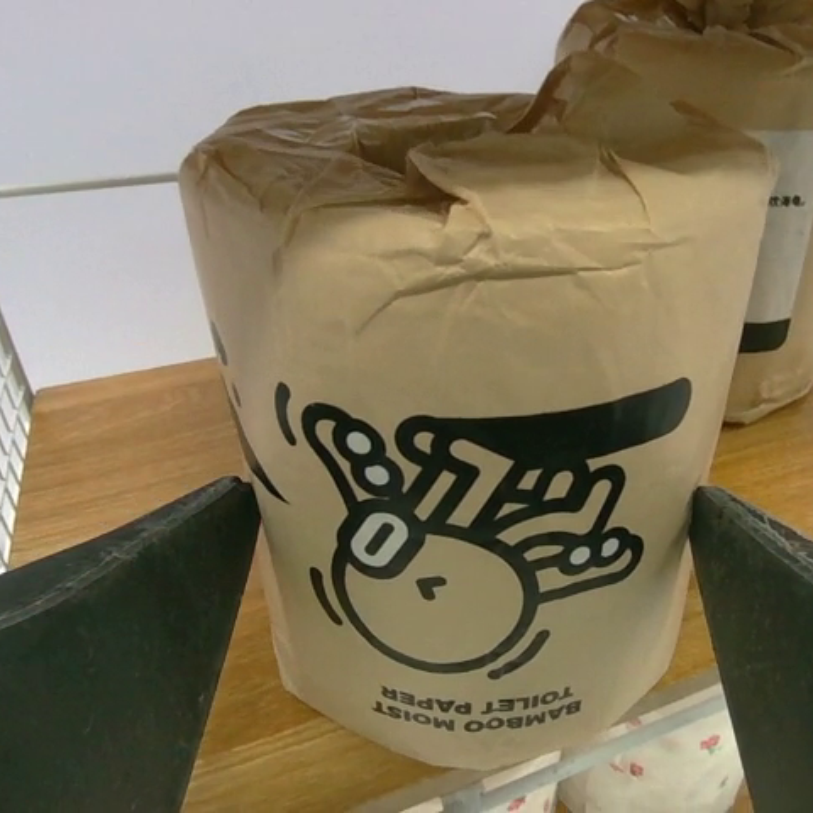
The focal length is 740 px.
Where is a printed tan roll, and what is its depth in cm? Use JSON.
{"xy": [471, 254], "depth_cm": 8.5}
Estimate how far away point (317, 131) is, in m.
0.105
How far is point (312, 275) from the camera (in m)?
0.089
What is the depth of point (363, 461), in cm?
10.3
